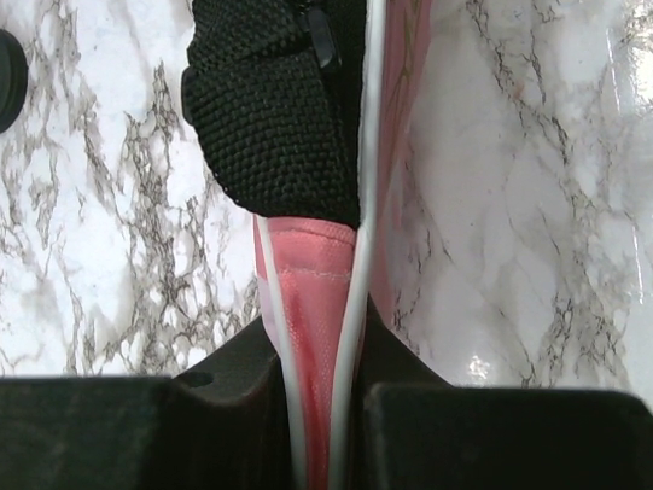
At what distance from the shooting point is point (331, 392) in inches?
2.93

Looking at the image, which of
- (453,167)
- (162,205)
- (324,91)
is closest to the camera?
(324,91)

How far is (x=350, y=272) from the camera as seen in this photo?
0.254ft

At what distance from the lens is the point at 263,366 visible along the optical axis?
0.086 m

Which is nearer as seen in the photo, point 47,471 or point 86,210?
point 47,471

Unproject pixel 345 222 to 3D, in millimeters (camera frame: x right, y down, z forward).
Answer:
(3, -4, 77)

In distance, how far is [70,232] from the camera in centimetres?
46.2

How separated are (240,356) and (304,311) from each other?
0.022m

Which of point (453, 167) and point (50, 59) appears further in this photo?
point (50, 59)

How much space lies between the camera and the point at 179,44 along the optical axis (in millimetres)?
403

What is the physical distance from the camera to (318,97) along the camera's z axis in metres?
0.077

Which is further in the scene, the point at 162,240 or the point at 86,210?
the point at 86,210

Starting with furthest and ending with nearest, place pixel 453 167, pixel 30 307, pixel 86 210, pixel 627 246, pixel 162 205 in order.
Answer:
pixel 30 307
pixel 86 210
pixel 162 205
pixel 453 167
pixel 627 246

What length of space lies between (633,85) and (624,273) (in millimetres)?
111

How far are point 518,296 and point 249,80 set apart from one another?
0.263 meters

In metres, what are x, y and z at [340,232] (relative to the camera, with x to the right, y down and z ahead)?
(0.002, -0.002, 0.077)

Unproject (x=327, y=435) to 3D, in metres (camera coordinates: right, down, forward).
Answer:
(0.000, 0.029, 0.073)

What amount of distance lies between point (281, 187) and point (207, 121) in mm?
16

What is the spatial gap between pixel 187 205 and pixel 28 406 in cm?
38.3

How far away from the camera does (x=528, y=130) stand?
0.291m

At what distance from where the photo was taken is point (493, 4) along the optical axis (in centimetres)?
29.7

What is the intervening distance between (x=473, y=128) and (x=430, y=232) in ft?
0.243

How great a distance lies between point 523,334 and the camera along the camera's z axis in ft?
0.968
